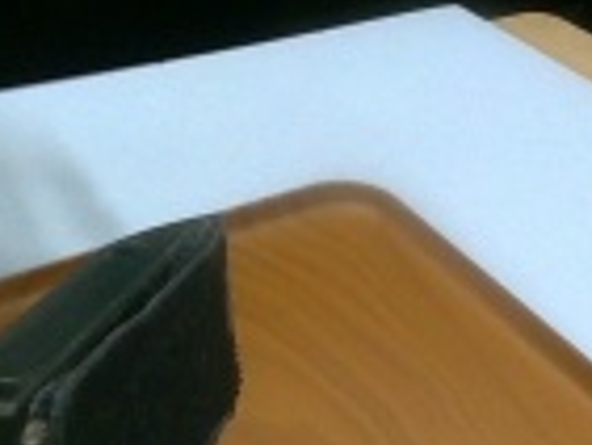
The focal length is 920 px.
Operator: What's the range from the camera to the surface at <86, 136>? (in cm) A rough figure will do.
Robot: 57 cm
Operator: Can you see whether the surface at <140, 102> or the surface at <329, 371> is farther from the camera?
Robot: the surface at <140, 102>
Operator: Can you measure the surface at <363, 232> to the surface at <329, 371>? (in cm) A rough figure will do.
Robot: 10 cm
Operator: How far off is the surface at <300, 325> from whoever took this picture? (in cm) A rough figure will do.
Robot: 42 cm
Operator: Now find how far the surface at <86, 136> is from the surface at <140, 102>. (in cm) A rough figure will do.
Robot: 5 cm
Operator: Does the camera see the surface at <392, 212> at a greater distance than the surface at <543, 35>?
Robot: no
